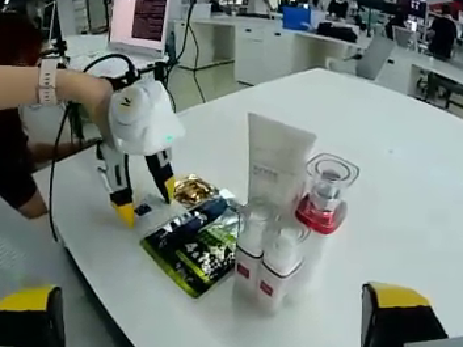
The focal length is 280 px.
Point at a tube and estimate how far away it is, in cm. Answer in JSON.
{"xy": [280, 147], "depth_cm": 21.4}
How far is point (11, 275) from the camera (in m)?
0.217
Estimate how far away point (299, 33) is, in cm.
232.0
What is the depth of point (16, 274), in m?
0.227
